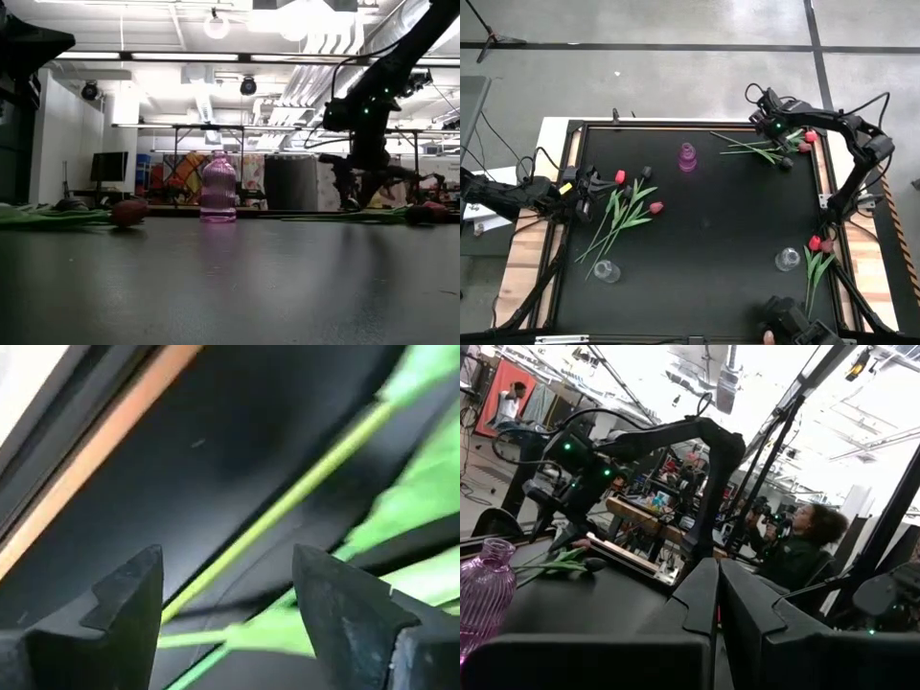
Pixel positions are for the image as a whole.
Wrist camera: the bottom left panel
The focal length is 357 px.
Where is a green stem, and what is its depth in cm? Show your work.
Pixel: (286, 509)
Edges: (166, 621), (389, 404)
Apparent size = sqrt((389 - 166)**2 + (621 - 404)**2) = 311 px
Physical size ~ 12.3 cm
Depth = focal length * physical size / apparent size = 357 * 12.3 / 311 = 14.1 cm
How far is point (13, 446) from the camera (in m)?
0.137
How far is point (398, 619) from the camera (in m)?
0.062
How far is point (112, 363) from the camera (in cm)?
12.0
